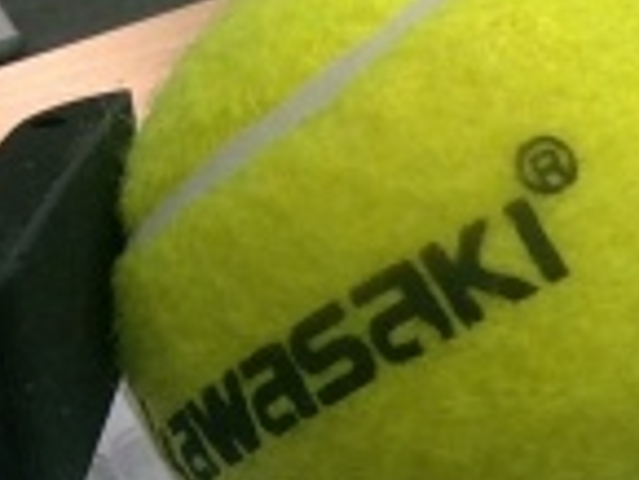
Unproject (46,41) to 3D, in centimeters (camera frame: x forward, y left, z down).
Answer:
(159.8, 44.2, -32.4)

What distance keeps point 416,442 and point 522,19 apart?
0.04 metres

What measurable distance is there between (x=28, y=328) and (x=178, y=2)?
167.4 cm

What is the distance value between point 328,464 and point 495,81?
1.39 inches

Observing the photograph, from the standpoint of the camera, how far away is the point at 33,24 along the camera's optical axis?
5.355ft

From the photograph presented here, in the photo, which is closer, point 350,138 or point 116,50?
point 350,138

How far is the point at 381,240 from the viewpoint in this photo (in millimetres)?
78

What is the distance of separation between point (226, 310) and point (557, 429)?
0.03m

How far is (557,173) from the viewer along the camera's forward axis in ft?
0.25

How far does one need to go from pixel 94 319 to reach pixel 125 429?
0.661ft

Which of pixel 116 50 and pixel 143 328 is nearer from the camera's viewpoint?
pixel 143 328

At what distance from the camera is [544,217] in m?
0.07

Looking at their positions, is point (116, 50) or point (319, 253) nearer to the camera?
point (319, 253)

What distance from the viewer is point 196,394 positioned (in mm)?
90

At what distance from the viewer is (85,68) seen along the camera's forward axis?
1.483 ft

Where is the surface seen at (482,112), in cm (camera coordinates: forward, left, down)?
(7.6, -1.3, -1.0)

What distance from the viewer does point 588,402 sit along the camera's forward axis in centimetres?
7.5

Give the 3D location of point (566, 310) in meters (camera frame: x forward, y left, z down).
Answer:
(0.075, -0.020, 0.006)

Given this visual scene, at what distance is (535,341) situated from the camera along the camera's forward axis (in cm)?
7.5

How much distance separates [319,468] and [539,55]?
40 mm

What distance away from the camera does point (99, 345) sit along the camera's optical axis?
0.10 meters
